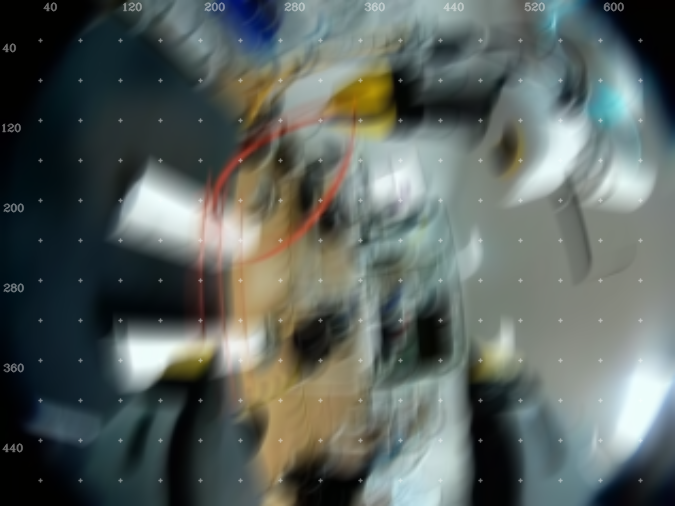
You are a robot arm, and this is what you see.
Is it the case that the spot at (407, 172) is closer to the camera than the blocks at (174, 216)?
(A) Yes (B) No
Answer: B
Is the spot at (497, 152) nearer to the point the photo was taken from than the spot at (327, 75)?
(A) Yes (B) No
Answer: A
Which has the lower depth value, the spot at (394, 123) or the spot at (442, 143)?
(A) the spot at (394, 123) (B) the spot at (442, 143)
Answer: A
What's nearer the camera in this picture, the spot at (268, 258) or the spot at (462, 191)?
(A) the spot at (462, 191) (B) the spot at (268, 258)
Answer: B
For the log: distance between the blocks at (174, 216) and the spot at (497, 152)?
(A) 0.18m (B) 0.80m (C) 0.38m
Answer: C
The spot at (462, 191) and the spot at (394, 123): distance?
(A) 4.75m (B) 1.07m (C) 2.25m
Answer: A
